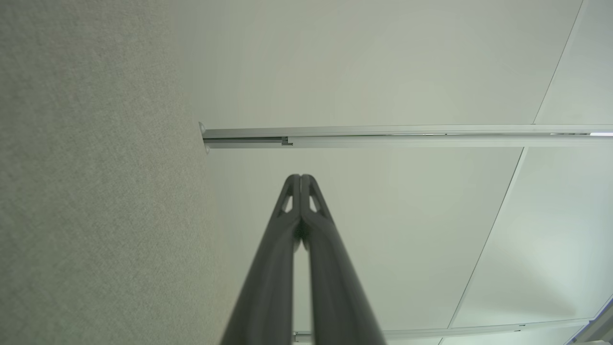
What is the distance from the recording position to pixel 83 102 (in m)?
0.17

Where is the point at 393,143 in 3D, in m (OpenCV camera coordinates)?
(0.272, -0.067, 0.720)

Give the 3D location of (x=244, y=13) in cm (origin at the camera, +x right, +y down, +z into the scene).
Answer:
(-15.0, -37.6, 57.1)

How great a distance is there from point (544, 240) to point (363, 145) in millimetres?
869

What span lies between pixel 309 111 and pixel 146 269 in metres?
0.55

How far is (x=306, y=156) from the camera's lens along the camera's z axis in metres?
0.74

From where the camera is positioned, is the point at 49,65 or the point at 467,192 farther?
the point at 467,192

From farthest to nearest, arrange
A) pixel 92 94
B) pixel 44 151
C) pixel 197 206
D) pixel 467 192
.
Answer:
pixel 467 192 → pixel 197 206 → pixel 92 94 → pixel 44 151

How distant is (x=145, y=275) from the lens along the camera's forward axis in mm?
225

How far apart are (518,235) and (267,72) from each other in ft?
3.61

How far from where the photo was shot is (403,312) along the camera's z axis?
3.415 ft

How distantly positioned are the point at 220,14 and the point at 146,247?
0.57 m

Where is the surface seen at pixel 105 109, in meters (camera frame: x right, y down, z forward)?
(-0.163, -0.045, 0.186)

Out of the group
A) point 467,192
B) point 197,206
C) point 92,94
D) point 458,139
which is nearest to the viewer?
point 92,94

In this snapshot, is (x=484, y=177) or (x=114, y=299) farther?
(x=484, y=177)

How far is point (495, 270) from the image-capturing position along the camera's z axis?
3.136 feet

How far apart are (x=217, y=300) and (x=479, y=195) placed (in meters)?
0.88

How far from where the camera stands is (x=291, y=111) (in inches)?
26.70

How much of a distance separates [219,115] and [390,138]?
0.52 m

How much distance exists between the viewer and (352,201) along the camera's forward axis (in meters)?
0.83

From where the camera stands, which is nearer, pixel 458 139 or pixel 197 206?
pixel 197 206

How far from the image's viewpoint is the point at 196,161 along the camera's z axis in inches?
13.83

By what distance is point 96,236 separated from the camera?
0.570ft
